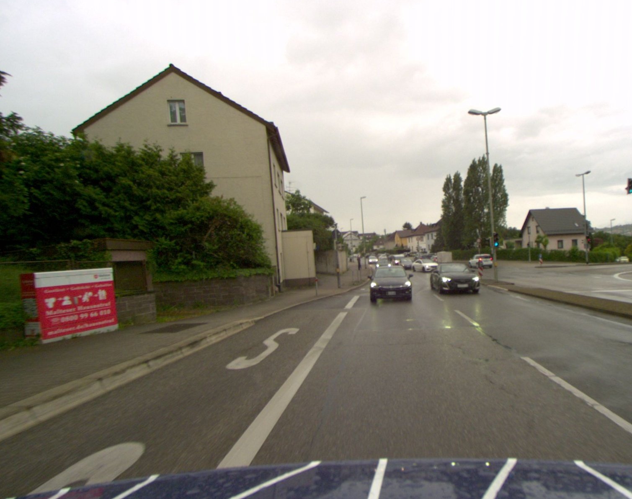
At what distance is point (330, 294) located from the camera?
2053 centimetres

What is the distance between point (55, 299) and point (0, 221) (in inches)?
91.5

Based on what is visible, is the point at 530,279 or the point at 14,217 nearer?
the point at 14,217

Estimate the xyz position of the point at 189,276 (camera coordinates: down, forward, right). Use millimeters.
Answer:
(1130, 16617, -4921)

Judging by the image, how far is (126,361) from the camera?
7390mm

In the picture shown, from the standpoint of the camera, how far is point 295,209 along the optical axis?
4097 centimetres

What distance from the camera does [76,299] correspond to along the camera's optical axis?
395 inches

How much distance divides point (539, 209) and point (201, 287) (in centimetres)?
6612

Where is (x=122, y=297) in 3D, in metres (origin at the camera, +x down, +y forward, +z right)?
(1.38, 11.85, -5.25)

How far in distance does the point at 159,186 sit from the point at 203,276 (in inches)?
172

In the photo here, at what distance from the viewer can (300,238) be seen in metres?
26.7

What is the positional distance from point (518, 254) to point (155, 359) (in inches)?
2300

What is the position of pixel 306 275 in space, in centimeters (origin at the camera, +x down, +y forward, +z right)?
(181, 2669, -39)

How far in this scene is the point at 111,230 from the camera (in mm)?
17786

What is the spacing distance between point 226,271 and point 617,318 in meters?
13.9

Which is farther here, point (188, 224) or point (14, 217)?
point (188, 224)

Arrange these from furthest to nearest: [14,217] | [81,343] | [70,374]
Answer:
[14,217], [81,343], [70,374]

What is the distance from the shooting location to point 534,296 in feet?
44.4

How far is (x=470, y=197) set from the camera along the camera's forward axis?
198 ft

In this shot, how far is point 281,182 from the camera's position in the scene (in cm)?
2904

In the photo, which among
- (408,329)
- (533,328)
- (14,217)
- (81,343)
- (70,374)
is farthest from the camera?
(14,217)

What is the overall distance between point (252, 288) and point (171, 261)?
3.38 m

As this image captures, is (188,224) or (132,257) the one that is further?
(188,224)
